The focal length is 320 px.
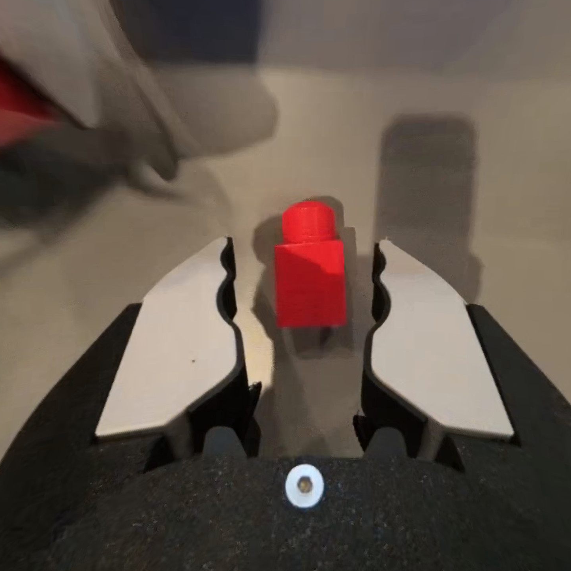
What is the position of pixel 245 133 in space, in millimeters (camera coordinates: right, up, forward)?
(-21, 86, 174)

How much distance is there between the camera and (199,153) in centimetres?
17.7

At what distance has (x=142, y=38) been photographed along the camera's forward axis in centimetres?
17.9

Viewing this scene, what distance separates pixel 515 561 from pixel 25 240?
9.56 inches

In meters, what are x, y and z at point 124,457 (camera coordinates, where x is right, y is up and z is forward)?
(-0.028, -0.029, 0.060)

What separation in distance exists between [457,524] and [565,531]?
0.69 inches

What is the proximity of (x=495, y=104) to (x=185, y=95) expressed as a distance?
0.169 meters

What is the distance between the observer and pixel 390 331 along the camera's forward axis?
3.17 inches

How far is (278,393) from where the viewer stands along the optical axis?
6.99 inches

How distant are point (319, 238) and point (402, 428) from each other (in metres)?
0.092

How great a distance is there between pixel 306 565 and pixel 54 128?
23.6cm

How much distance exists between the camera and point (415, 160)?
16.1 cm

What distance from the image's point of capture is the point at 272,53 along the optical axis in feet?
0.556

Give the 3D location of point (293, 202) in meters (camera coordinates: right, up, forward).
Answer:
(0.005, 0.047, 0.171)

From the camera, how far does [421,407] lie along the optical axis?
6.4 cm

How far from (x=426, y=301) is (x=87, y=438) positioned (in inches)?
3.32

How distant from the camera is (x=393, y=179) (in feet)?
0.536

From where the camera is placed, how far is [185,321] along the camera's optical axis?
87mm
